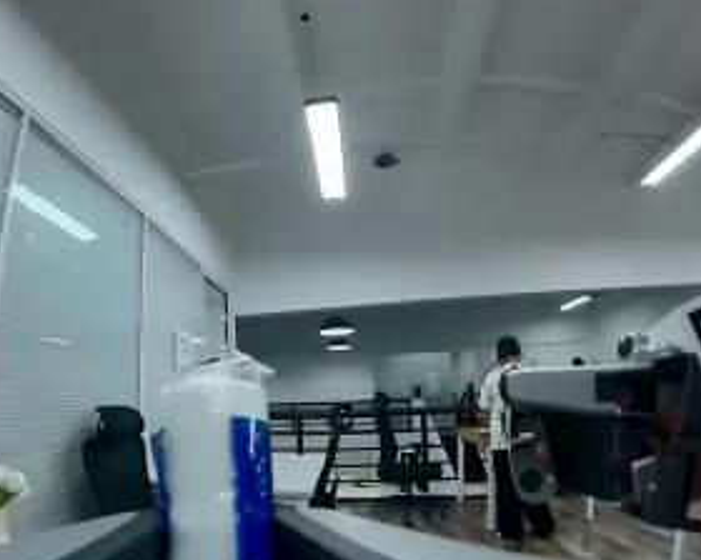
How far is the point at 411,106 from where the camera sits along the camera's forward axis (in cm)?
357.4

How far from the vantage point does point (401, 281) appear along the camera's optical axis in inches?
171.64

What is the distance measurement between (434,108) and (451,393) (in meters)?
3.864

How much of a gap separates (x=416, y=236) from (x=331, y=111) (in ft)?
7.916

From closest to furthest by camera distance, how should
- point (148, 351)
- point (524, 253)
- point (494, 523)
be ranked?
point (148, 351) → point (494, 523) → point (524, 253)

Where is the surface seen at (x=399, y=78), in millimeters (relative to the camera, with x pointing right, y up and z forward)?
(485, 1691, 3225)

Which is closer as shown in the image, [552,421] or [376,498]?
[552,421]

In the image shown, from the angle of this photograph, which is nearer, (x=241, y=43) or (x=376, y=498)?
(x=241, y=43)

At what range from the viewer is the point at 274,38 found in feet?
8.100

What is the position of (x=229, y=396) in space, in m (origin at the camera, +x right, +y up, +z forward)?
(-0.030, -0.030, 0.091)

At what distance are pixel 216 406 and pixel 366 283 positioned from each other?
4.249m

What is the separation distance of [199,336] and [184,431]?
3.161 metres

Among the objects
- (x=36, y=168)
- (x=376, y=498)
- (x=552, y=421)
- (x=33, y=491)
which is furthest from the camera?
(x=376, y=498)

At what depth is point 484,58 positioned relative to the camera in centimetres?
315.1

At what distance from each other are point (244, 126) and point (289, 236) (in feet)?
4.864

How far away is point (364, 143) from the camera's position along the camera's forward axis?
13.004ft

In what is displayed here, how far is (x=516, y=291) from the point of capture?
443.4 centimetres

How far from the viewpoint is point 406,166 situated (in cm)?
444.2

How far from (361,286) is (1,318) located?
3.645 meters

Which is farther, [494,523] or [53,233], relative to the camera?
[494,523]

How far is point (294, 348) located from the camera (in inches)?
224.09

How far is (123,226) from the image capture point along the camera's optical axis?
1.908m

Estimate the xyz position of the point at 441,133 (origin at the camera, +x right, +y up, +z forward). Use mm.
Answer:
(976, 1482, 4020)
